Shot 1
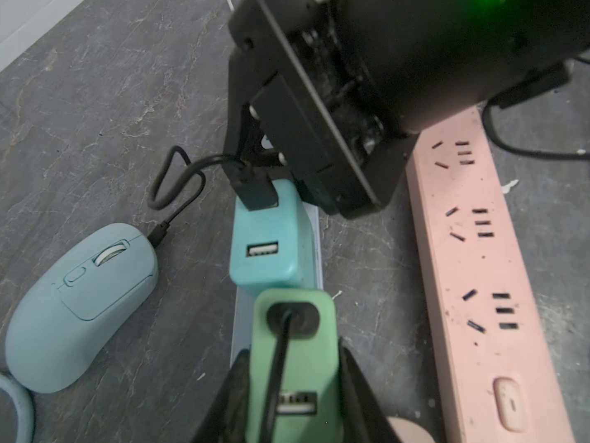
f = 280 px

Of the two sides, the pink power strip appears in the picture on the right.
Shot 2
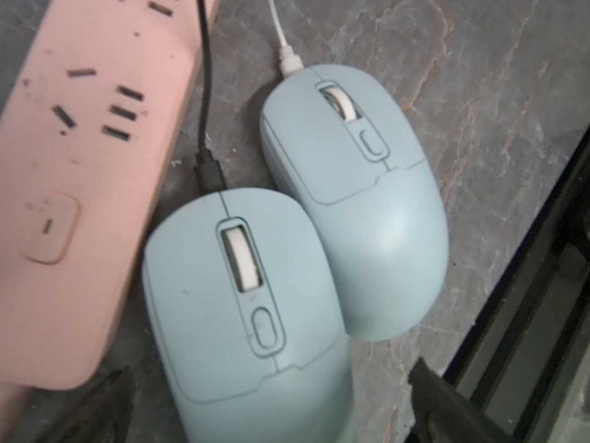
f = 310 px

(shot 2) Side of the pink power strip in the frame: left.
